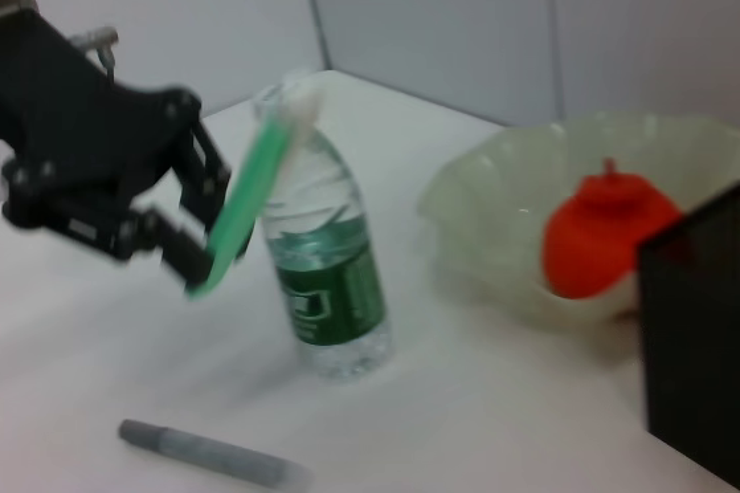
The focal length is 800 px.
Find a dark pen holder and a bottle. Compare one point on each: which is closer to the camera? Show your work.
Dark pen holder: at (674, 326), depth ≈ 34.5 cm
Bottle: at (314, 218), depth ≈ 43.4 cm
Comparison: 34.5 < 43.4
Closer to the camera: dark pen holder
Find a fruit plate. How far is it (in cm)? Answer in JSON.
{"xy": [491, 200], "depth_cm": 57.3}
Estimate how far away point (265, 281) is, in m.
0.60
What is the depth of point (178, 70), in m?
0.92
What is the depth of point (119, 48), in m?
0.87
